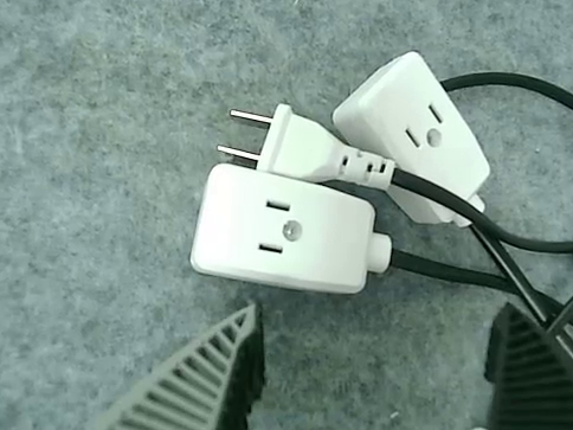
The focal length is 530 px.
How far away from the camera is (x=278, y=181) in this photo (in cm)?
15.1

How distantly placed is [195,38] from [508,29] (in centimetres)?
12.5

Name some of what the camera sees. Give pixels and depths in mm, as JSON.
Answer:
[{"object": "white rectangular outlet socket", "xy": [284, 230], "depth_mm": 150}]

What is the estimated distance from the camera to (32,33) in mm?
167

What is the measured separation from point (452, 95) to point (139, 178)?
0.383 ft

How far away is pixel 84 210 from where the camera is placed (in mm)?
157

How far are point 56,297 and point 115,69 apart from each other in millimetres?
71

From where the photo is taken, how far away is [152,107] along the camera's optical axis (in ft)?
0.56

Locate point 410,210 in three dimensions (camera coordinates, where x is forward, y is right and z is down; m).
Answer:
(0.176, 0.041, -0.002)

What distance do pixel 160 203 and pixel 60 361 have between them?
51mm

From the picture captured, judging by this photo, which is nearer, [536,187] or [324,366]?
[324,366]

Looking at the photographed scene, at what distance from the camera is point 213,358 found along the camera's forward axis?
10.2cm

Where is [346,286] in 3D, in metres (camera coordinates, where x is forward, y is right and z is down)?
(0.151, 0.017, 0.020)

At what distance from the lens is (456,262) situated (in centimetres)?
18.1

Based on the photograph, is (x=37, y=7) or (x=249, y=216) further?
(x=37, y=7)

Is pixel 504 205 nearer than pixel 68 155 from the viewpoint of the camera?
No

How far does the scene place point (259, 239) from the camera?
14.7 cm

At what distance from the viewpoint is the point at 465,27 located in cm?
20.7
